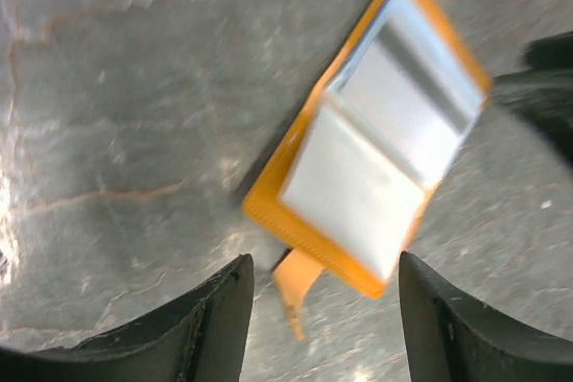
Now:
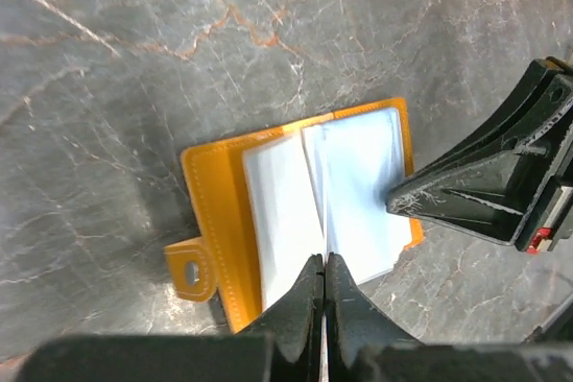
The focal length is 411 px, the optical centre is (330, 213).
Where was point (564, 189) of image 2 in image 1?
out of view
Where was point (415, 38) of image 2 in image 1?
out of view
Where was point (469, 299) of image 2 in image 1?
[537, 280]
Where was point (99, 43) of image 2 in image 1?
out of view
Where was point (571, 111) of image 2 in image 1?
out of view
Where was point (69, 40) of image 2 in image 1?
out of view
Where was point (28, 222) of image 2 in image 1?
[175, 78]
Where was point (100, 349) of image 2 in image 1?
on the gripper
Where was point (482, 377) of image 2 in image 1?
on the gripper
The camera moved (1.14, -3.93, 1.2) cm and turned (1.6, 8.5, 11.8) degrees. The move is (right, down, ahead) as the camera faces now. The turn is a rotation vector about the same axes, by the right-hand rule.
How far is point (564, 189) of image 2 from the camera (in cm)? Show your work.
Match in image 1: out of view, so can't triangulate
Depth: about 22.0 cm
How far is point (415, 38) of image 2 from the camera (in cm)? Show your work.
Match in image 1: out of view, so can't triangulate
Depth: about 29.7 cm
